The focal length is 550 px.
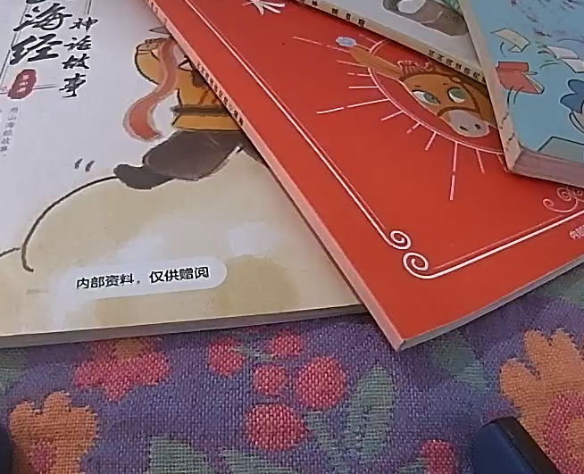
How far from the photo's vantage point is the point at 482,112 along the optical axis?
173 mm

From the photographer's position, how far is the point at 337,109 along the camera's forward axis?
0.161 m

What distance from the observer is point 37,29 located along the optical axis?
190mm

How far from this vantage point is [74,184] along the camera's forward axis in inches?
5.42

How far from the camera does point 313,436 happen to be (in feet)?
0.341

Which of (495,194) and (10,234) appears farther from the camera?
(495,194)

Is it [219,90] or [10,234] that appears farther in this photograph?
[219,90]

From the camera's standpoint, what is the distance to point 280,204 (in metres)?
0.139

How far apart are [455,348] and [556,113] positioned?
0.291 ft

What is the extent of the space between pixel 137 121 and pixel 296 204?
2.27 inches

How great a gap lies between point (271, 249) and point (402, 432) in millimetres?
52

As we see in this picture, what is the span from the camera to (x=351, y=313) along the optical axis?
12.3 centimetres

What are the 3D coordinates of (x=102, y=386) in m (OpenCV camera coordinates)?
(-0.039, 0.031, 0.106)

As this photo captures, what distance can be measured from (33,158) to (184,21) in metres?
0.079

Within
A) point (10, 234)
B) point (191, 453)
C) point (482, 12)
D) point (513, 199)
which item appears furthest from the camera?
point (482, 12)

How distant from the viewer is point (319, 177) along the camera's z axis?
0.139 metres

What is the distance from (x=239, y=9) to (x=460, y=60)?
0.085 metres

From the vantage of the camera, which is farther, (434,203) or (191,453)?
(434,203)

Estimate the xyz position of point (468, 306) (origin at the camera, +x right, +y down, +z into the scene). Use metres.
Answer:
(0.040, 0.015, 0.118)

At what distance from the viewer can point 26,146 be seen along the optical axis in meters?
0.146

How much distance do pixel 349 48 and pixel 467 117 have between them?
49mm

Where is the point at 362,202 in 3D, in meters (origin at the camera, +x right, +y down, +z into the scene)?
(0.017, -0.009, 0.135)

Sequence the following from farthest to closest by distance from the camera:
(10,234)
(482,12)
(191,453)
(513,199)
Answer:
(482,12)
(513,199)
(10,234)
(191,453)
